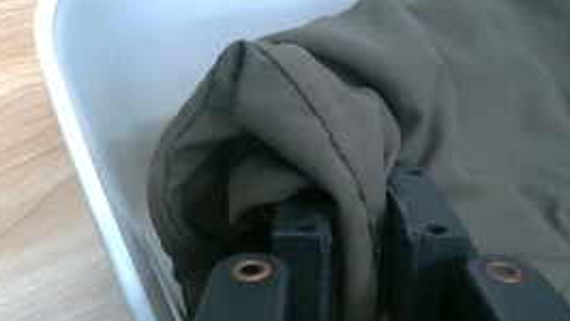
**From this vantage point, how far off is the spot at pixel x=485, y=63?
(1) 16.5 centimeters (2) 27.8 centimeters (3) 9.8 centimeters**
(1) 16.5 centimeters

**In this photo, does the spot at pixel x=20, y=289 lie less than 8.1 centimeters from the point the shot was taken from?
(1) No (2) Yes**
(1) No

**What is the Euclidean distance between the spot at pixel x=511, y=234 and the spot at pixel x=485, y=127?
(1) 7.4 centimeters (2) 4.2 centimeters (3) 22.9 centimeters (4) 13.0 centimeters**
(2) 4.2 centimeters

